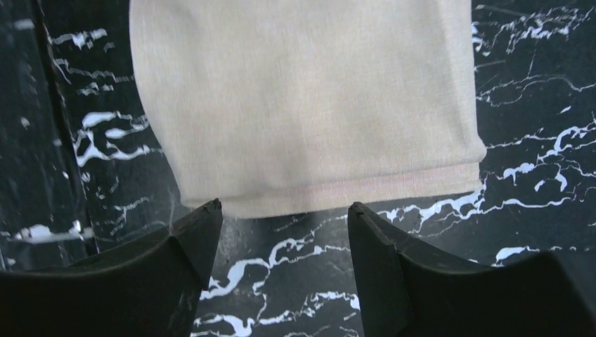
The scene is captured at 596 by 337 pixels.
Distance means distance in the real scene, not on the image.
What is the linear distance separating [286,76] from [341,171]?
8.8 centimetres

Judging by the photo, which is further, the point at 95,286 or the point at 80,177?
the point at 80,177

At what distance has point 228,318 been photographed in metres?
0.253

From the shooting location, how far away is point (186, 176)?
0.788 ft

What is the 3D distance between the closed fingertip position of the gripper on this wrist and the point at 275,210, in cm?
9.9

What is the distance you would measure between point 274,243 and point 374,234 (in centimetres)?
16.7

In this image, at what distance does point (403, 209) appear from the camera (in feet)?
0.843

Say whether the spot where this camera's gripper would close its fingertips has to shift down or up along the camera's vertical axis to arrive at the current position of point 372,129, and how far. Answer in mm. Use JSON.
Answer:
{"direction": "up", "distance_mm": 51}

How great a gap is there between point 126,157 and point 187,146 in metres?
0.051

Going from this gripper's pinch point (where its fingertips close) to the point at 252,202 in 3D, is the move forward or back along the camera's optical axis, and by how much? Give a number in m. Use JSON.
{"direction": "forward", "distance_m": 0.095}

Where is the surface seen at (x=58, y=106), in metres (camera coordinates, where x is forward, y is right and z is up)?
(0.242, -0.193, 0.052)

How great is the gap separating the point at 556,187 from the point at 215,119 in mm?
297

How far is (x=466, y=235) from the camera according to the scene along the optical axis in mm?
260

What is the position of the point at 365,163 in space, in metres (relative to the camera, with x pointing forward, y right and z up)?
(0.247, 0.054, 0.006)

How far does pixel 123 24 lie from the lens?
242 millimetres

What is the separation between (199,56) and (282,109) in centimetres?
7.9

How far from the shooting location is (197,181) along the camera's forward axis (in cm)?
24.1

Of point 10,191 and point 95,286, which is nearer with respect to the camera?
point 95,286

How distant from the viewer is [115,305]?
0.203 feet

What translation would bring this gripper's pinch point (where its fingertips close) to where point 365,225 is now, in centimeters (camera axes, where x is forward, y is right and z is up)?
(-4.0, 3.2, -0.2)

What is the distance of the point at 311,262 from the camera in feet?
0.835

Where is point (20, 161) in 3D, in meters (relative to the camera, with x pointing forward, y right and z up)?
(0.242, -0.223, 0.008)

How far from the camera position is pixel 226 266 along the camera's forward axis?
0.251 meters

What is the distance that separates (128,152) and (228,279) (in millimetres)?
132
